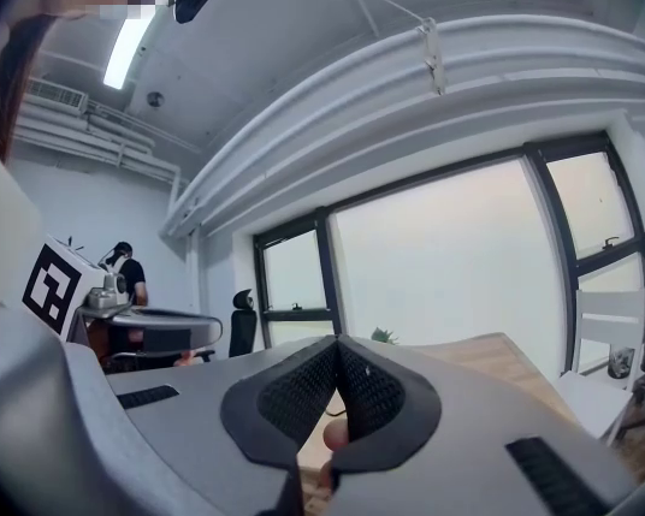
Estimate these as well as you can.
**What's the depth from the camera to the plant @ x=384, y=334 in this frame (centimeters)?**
71.0 centimeters

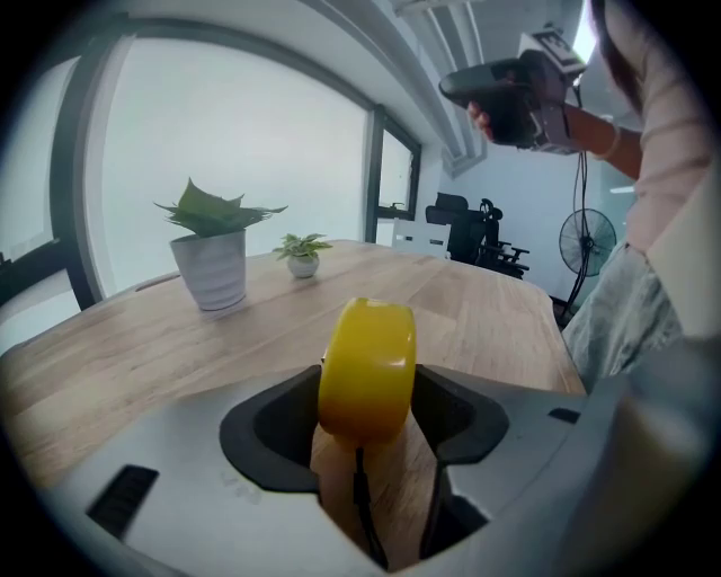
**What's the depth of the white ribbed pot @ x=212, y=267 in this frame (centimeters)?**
16.0 centimeters

